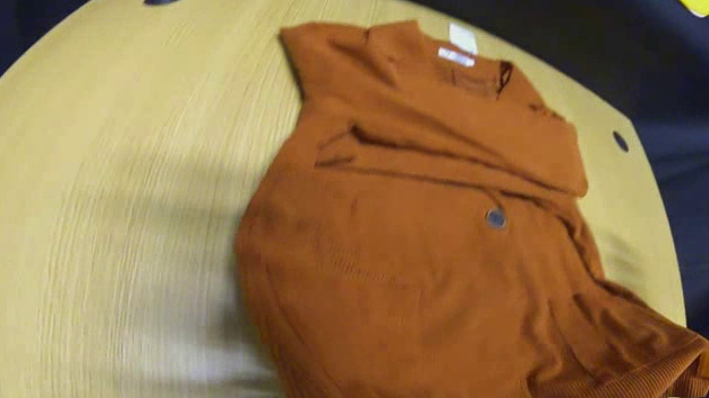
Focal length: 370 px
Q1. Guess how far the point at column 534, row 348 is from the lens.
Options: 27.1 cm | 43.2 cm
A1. 27.1 cm

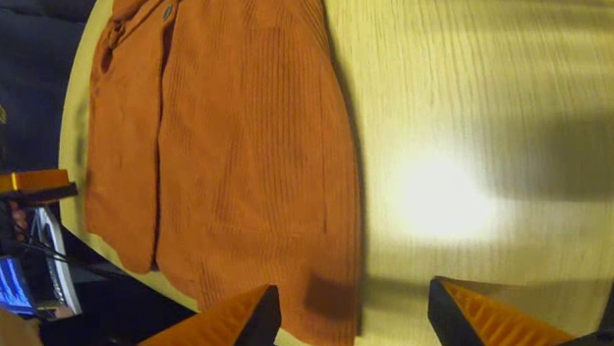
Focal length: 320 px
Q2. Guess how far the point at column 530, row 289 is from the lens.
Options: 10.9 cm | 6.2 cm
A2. 10.9 cm

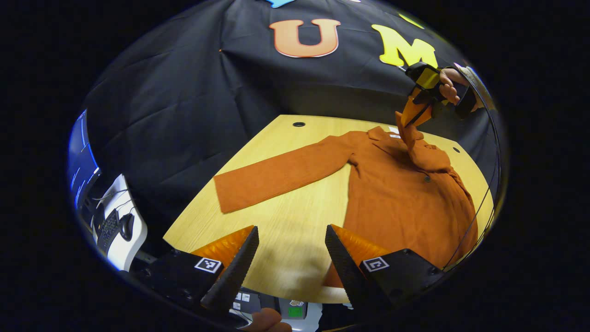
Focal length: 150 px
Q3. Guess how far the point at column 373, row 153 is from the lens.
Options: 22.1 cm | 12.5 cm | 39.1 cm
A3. 39.1 cm

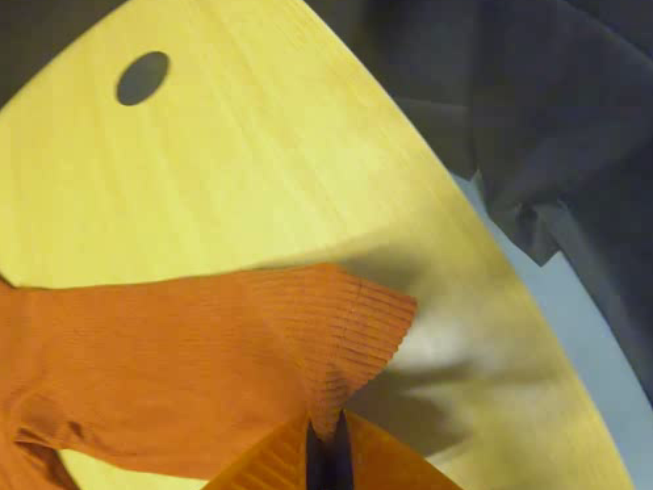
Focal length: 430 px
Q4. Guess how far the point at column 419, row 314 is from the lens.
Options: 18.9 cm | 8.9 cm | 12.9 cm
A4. 18.9 cm

